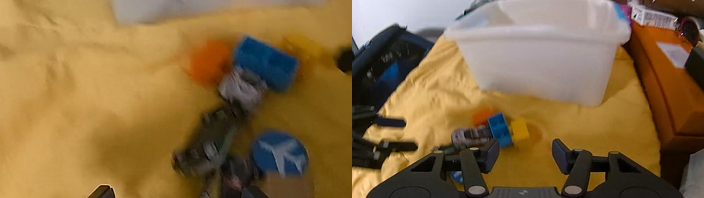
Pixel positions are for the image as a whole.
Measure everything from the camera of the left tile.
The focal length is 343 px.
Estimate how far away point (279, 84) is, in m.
0.246
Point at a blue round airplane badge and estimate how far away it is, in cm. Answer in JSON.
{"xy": [280, 151], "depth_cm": 21.0}
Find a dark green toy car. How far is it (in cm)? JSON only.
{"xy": [206, 139], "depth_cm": 20.0}
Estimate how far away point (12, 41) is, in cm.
24.7
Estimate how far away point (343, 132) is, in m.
0.232
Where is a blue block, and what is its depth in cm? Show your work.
Location: (267, 62)
Opposite edges: (234, 50), (294, 78)
Span in the image = √((294 − 234)² + (78 − 50)²) = 66 px
Physical span ≈ 4.9 cm
Depth = focal length × physical span ÷ span in the image = 343 × 4.9 ÷ 66 = 25.5 cm
